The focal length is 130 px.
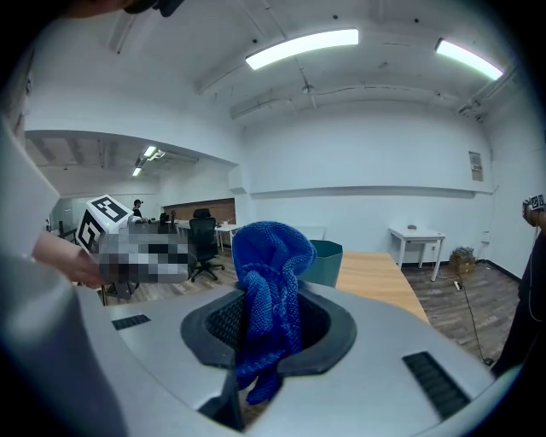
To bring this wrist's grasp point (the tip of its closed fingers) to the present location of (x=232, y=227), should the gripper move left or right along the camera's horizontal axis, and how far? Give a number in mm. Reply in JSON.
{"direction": "left", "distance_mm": 902}

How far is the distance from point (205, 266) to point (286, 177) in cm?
237.7

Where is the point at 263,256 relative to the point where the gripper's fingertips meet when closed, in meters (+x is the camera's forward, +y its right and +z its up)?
(-0.010, 0.001, 0.023)

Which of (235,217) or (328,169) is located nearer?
(328,169)

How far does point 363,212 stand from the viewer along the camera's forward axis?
2.07m

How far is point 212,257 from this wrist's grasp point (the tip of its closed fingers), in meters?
2.45

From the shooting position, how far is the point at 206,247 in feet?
7.62

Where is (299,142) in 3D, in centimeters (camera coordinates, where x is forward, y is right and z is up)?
(234.8, 56.4, 147.5)

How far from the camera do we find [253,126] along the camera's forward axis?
2.74 meters

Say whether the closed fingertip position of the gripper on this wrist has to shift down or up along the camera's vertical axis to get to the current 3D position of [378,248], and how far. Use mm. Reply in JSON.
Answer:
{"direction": "down", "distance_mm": 548}

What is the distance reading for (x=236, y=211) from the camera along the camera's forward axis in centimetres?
326.7

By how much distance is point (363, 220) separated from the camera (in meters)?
2.08

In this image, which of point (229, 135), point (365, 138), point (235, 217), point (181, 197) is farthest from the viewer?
point (181, 197)

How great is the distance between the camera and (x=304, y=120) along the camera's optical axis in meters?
2.22

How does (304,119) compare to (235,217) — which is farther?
(235,217)

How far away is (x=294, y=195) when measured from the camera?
8.657ft

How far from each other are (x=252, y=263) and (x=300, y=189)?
255.9 cm

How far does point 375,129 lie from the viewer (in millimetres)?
1659

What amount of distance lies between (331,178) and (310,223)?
942mm

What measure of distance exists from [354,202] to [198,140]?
2977 mm

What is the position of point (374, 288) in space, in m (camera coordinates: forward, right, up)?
(0.581, 0.612, -0.423)

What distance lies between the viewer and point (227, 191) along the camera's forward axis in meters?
3.39

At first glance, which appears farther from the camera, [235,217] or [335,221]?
[235,217]

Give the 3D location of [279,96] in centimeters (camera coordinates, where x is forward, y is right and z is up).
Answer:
(194.0, 16.6, 231.0)

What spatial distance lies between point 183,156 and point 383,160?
16.723 ft

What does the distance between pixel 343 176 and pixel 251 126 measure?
240.4 cm

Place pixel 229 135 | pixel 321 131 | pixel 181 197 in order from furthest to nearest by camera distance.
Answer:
pixel 181 197 → pixel 229 135 → pixel 321 131
